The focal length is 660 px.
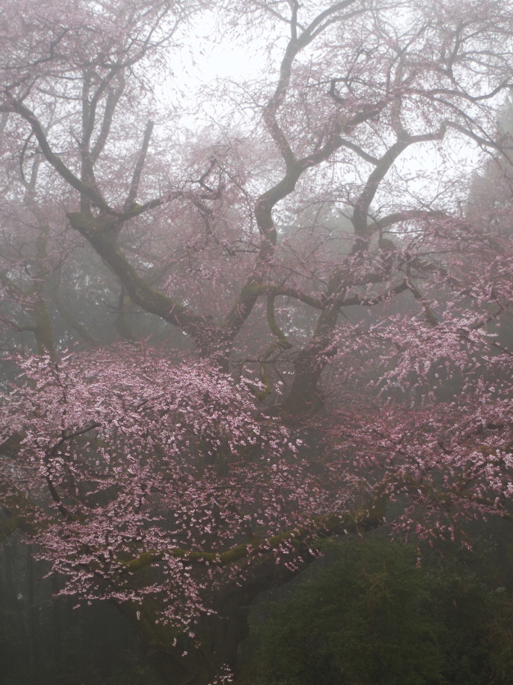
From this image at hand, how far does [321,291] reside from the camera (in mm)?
10865

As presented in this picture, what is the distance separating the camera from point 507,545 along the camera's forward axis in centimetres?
1035

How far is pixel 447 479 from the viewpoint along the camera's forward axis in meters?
8.32

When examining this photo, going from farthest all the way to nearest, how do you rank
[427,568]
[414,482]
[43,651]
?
1. [43,651]
2. [427,568]
3. [414,482]

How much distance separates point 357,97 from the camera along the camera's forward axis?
9.18 m

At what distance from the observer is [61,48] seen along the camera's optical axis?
9193mm

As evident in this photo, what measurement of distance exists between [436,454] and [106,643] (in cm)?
957

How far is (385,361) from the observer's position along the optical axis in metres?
8.90

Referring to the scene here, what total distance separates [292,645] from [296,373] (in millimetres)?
3796

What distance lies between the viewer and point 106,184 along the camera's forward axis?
12051 mm

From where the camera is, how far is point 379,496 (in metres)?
7.76

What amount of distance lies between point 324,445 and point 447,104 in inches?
206

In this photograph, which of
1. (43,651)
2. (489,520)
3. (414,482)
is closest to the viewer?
(414,482)

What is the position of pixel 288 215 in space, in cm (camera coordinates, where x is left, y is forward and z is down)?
(-77, 1569, -301)

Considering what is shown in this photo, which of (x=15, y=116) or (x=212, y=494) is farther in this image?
(x=15, y=116)

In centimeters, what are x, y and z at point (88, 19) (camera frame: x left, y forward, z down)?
(235, 928, -451)

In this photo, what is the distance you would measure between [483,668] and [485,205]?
760cm

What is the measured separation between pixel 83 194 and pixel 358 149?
168 inches

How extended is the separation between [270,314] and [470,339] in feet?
9.39

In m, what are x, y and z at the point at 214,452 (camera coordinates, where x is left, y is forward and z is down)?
(0.60, 9.31, 1.56)

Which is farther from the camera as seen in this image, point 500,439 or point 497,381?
point 497,381

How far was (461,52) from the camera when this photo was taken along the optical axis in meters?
10.4
